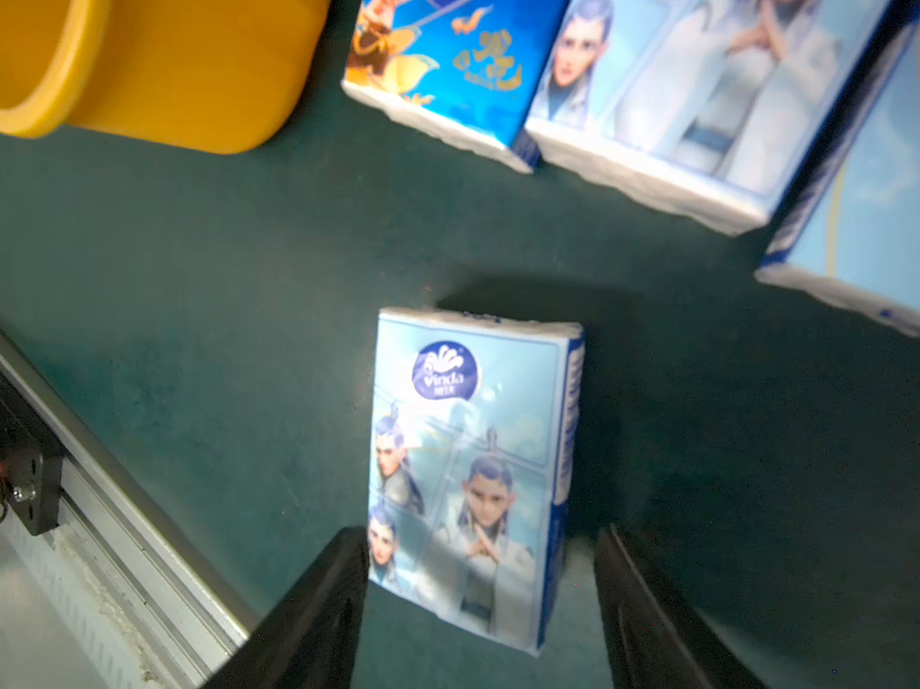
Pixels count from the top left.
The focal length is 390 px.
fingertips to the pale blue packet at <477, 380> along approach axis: 0.6 inches
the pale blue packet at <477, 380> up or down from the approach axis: up
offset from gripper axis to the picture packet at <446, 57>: 0.2 inches left; 4.0 inches up
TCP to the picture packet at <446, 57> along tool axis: 1.7 inches
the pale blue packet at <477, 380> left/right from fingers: 0.1 inches right
